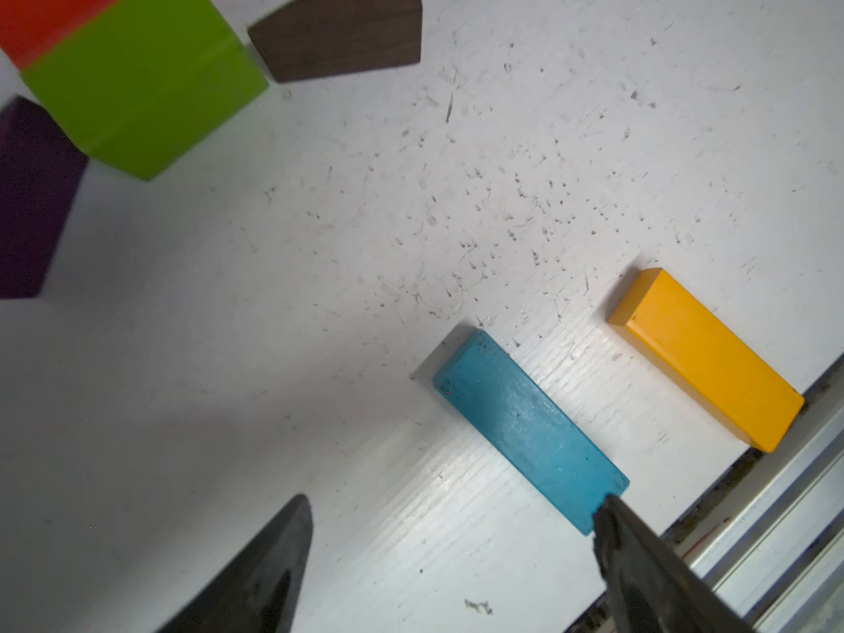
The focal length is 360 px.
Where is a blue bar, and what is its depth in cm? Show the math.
Pixel: (483, 383)
Edge pixels: (507, 458), (557, 406)
Size in pixels = √((557 − 507)² + (458 − 406)²) = 72 px
Real size ≈ 2.9 cm
Depth = focal length × real size ÷ size in pixels = 360 × 2.9 ÷ 72 = 14.5 cm
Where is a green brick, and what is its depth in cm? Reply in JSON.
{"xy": [153, 73], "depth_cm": 11.4}
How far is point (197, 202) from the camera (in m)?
0.14
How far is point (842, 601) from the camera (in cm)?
17.9
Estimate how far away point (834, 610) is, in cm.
17.8
